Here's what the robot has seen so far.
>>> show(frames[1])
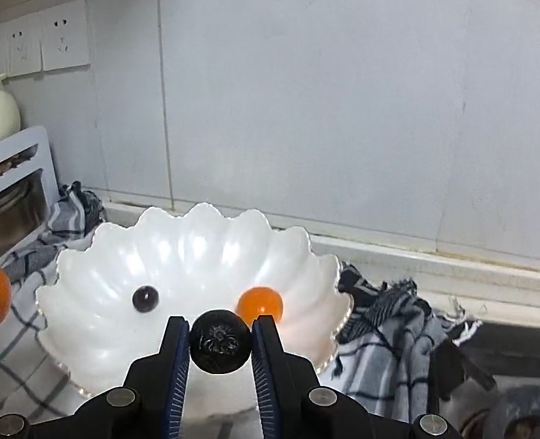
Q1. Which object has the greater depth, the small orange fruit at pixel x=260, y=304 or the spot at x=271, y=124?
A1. The spot at x=271, y=124

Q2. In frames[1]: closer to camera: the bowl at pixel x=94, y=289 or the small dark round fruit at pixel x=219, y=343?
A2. The small dark round fruit

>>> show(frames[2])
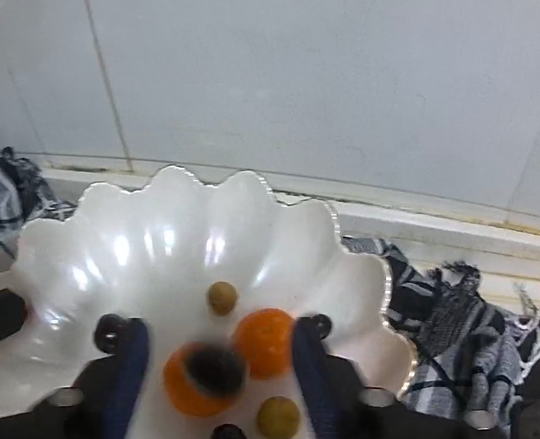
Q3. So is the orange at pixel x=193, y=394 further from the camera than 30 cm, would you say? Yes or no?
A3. No

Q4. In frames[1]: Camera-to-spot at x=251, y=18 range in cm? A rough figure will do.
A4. 35 cm

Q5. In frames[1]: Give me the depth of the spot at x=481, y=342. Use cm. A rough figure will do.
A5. 34 cm

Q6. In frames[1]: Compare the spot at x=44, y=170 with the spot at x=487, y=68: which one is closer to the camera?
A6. The spot at x=487, y=68

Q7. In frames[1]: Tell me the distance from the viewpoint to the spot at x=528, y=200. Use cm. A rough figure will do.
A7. 36 cm

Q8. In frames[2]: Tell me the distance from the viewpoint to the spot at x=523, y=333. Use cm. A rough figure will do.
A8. 24 cm

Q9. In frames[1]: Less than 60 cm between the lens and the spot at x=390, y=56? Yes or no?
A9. Yes

